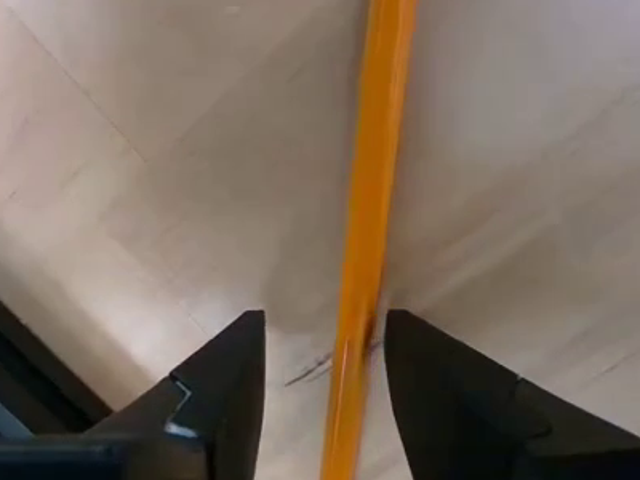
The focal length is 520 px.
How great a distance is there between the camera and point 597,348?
106 millimetres

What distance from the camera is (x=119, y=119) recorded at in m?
0.095

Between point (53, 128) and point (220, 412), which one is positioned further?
point (53, 128)

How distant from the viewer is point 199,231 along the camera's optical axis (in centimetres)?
10.2

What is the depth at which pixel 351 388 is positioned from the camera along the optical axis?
0.358 ft

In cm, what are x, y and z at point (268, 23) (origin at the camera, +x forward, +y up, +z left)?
(9.0, 3.8, 0.9)

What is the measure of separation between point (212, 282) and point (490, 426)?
0.061 meters

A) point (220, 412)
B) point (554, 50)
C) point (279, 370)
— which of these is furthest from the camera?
point (279, 370)

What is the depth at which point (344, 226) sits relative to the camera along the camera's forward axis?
101mm

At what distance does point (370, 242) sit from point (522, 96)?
0.120 ft

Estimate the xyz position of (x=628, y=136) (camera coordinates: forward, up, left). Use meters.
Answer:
(0.093, 0.018, -0.053)

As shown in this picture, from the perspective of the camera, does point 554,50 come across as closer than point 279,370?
Yes

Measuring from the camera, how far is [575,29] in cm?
8.8

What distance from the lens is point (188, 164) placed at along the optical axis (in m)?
0.098

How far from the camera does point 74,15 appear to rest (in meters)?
0.090

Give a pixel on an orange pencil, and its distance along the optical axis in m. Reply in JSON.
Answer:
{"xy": [368, 210], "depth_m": 0.097}

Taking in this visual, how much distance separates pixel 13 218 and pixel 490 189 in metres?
0.095
